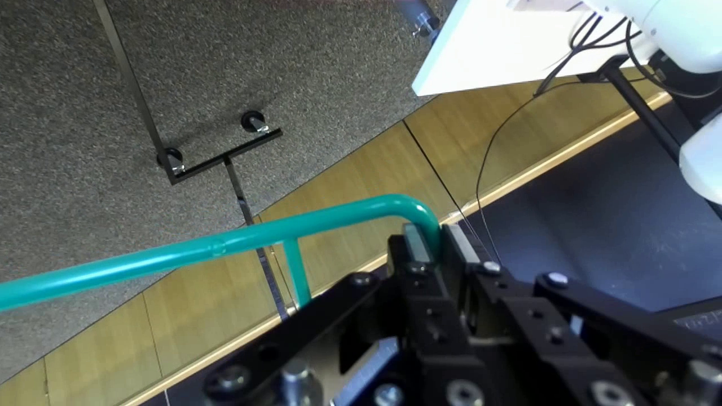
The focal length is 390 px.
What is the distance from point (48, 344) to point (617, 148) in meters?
3.735

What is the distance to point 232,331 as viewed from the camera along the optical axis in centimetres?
232.3

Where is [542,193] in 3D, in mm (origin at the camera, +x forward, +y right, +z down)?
(1875, 911, -46)

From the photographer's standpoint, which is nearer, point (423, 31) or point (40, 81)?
point (423, 31)

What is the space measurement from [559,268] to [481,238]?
0.364 meters

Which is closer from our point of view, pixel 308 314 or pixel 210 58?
pixel 308 314

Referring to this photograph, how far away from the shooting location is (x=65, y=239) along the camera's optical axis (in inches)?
71.81

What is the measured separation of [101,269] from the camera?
0.506ft

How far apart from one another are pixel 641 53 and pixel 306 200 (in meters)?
1.803

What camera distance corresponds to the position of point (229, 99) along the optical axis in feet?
4.994

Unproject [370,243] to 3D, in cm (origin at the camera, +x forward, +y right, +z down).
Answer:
(212.3, 8.6, 22.8)

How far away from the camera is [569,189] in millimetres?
1833

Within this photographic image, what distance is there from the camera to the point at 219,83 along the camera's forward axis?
1.432 metres

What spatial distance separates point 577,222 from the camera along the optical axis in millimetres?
1786

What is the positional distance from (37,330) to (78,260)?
2.988ft

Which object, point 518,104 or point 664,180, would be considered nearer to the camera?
point 664,180

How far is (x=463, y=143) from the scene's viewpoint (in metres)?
2.055

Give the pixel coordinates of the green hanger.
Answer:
[254,235]
